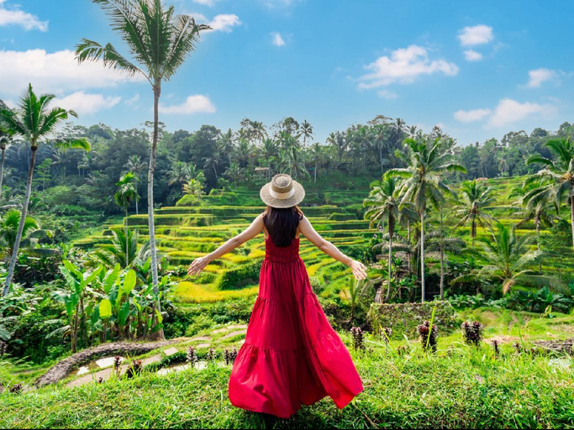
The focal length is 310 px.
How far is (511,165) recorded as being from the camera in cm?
4380

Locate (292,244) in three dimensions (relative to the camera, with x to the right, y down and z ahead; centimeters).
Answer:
(3, 21, 214)

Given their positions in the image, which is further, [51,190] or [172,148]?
[172,148]

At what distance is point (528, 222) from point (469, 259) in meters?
6.06

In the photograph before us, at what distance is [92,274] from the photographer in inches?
201

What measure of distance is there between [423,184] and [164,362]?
1176 cm

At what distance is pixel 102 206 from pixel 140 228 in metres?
12.6

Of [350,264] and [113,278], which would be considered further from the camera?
[113,278]

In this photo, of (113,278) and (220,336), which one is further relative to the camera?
(220,336)

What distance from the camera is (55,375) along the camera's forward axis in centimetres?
436

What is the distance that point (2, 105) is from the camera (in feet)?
30.4

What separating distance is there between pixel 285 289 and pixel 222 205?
27.6m

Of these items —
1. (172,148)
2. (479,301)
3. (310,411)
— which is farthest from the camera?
(172,148)

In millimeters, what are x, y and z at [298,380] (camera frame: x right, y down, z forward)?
(76, 1070, 2011)

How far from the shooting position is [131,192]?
15.1m

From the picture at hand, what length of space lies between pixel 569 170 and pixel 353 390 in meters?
15.0

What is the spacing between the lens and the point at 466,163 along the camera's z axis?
47.4 meters

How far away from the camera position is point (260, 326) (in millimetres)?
2076

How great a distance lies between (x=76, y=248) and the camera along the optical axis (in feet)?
60.9

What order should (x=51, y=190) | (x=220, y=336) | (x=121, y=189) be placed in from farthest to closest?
1. (x=51, y=190)
2. (x=121, y=189)
3. (x=220, y=336)

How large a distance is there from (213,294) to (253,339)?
11690 mm

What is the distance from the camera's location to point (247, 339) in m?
2.11

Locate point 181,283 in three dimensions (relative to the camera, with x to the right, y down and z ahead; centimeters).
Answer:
(-484, 314, 1420)
